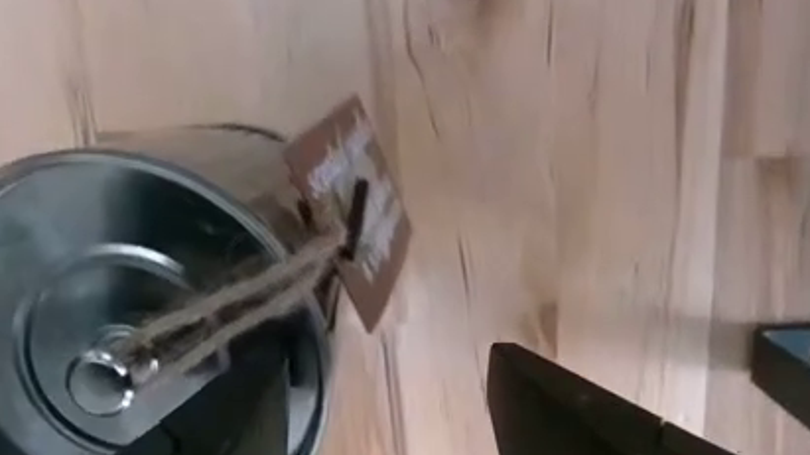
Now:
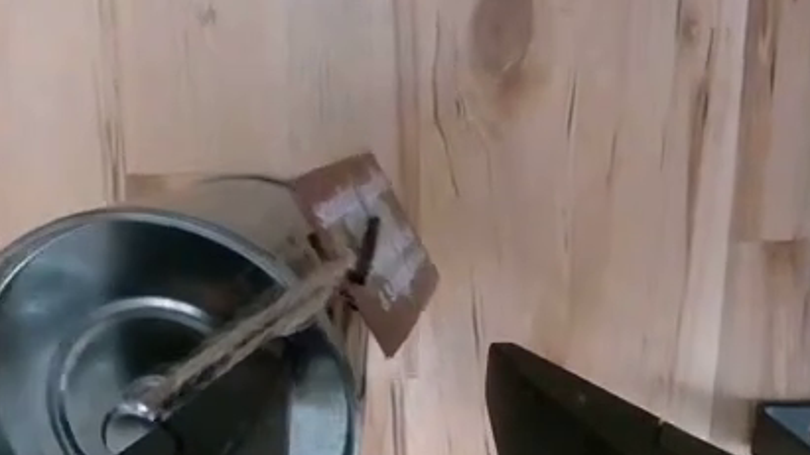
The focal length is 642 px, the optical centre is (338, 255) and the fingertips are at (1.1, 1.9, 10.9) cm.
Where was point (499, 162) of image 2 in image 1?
[477, 91]
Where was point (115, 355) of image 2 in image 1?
[81, 303]
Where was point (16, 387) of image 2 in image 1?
out of view
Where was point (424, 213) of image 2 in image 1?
[402, 151]
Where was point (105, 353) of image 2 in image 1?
[71, 301]
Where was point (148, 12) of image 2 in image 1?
out of view
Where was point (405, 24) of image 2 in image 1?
out of view
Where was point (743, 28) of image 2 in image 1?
out of view
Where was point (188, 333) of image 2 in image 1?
[158, 282]
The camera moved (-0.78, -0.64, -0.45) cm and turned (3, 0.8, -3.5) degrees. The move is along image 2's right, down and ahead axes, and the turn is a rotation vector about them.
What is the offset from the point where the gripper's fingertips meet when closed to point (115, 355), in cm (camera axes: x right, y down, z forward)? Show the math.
Same point in image 1: (81, 303)
Lens distortion: small
Corrected for the turn = (81, 303) rotated by (-3, -0.8, 3.5) degrees = (66, 321)
Shift in x = 66 - 115 = -49 px
Pixels from centre = 66 - 338 = -272 px
Depth = (focal length * move right - pixels from centre * move ahead) / shift = (642 * (-0.78) - (-272) * (-0.45)) / (-49) = (-500.76 - 122.4) / (-49) = -623.16 / (-49) = 12.7 cm
Right of the camera = (x - centre x) * depth / focal length = (115 - 338) * 12.7 / 642 = -4.4 cm
Down from the camera = (y - centre y) * depth / focal length = (355 - 255) * 12.7 / 642 = 2.0 cm
Offset = (right, down, depth) - fingertips = (-4.4, 2.0, 12.7) - (1.1, 1.9, 10.9) = (-5.5, 0.1, 1.8) cm
Between the fingers? no
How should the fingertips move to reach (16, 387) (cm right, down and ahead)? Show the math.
Same point in image 1: out of view, so can't triangulate
Depth by eye ≈ 11.8 cm
Right of the camera = (x - centre x) * depth / focal length = (16 - 338) * 11.8 / 642 = -5.9 cm
Down from the camera = (y - centre y) * depth / focal length = (387 - 255) * 11.8 / 642 = 2.4 cm
Offset = (right, down, depth) - fingertips = (-5.9, 2.4, 11.8) - (1.1, 1.9, 10.9) = (-7.0, 0.5, 0.9) cm
Between the fingers? no
